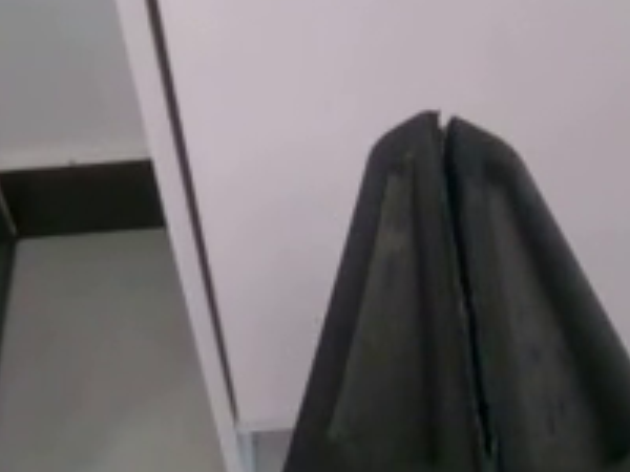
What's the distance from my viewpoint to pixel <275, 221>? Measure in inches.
14.8 inches.
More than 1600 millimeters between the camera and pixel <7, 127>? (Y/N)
N.
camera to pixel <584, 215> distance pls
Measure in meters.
0.383 meters.
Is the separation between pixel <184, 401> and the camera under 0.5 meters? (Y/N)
N.
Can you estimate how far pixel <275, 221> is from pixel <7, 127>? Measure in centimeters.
34.5 centimeters.
